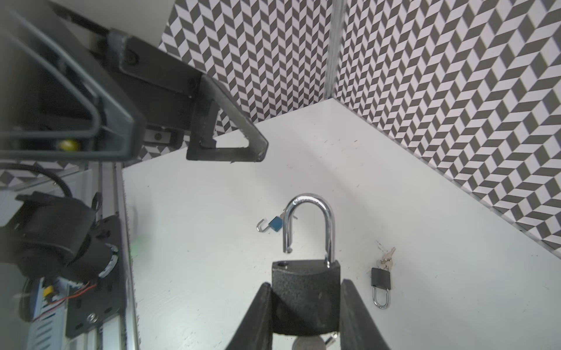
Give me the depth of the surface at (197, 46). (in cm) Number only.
49.3
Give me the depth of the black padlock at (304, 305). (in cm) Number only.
8.2
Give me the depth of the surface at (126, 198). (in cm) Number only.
43.7
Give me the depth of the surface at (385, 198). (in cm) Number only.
47.4
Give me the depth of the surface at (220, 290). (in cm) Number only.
33.0
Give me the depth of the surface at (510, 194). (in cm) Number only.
43.0
